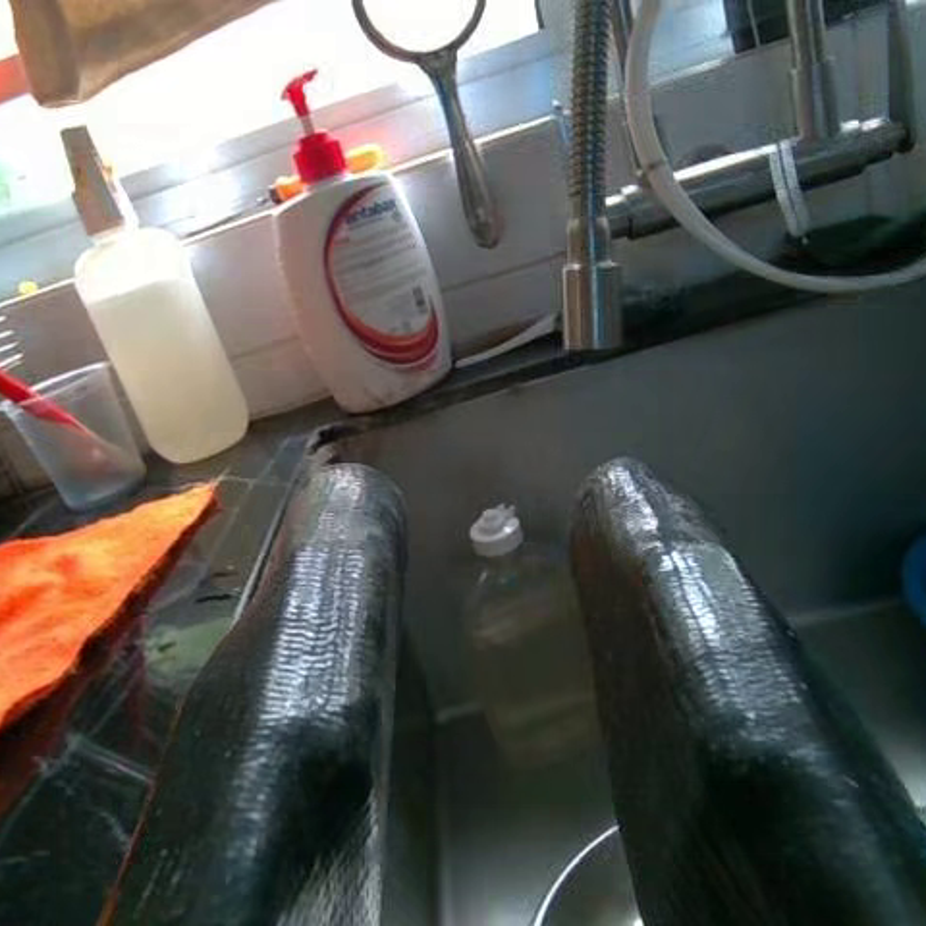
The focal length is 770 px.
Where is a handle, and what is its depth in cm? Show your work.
Position in the image: (479, 207)
Opposite edges: (436, 52), (489, 247)
Apparent size = √((489 - 436)² + (247 - 52)²) = 202 px
True size ≈ 12.2 cm
Distance from the camera = focal length × true size / apparent size = 770 × 12.2 / 202 = 46.5 cm
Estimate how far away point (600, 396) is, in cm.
46.5
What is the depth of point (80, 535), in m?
0.410
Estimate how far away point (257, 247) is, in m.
0.506
